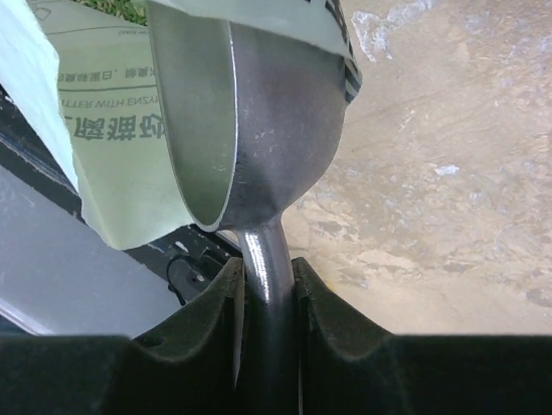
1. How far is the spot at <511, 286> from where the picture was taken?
334 millimetres or so.
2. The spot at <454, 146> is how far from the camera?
It's 283 millimetres away.
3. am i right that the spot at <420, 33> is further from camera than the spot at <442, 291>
no
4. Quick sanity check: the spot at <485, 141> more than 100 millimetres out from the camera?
yes
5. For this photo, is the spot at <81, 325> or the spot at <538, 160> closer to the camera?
That's the spot at <538, 160>.
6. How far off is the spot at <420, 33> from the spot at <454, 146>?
Somewhere around 82 millimetres.
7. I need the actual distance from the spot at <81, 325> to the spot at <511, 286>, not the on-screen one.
It comes to 658 millimetres.
